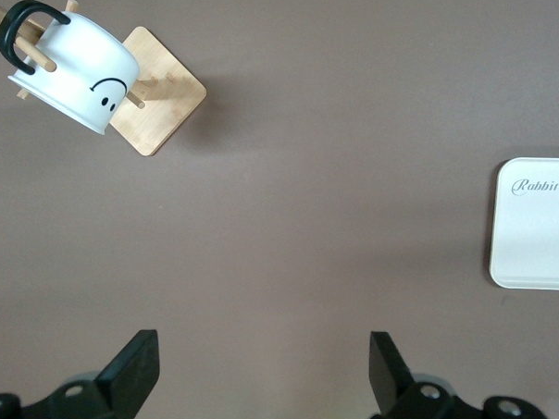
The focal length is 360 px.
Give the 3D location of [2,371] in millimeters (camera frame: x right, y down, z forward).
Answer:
(-546, 319, 709)

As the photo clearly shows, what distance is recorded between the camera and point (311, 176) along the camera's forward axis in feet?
2.029

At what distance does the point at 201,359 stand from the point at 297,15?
633 millimetres

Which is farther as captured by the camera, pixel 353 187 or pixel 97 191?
pixel 97 191

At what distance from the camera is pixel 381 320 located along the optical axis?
633 millimetres

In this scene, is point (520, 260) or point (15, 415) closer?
point (15, 415)

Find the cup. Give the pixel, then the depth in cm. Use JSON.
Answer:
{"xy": [76, 68], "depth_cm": 33.8}

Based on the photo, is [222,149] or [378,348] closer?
[378,348]

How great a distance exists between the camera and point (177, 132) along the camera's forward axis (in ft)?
2.070

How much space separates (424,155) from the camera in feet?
1.963

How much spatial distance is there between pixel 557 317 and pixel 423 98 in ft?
1.462

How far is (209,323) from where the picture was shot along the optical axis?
66.2 centimetres

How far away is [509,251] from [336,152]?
33.9cm

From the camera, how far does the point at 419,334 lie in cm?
62.9

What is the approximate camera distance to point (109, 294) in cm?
67.3

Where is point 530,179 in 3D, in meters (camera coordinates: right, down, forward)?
(0.418, -0.049, 0.584)

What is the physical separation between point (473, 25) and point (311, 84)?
275 mm

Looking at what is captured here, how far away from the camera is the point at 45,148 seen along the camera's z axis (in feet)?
2.151
